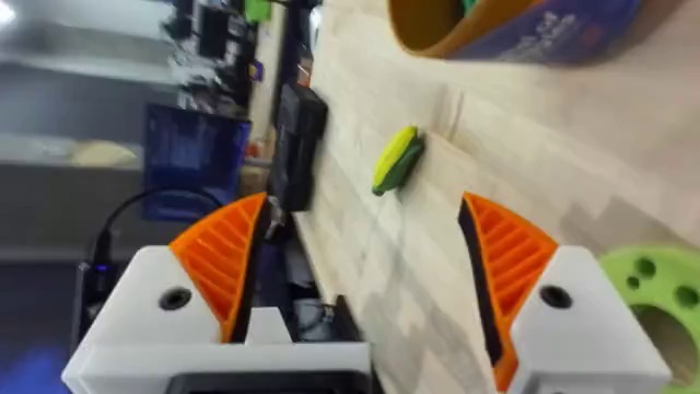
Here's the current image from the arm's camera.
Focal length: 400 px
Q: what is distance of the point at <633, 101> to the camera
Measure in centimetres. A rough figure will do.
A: 22 cm
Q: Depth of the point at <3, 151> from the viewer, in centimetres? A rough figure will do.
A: 229 cm
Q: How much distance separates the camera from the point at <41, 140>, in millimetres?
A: 2445 mm
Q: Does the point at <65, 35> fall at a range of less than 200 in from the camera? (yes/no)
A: Yes
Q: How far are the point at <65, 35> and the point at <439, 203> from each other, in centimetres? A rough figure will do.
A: 381 cm
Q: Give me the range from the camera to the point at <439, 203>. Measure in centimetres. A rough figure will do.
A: 39 cm
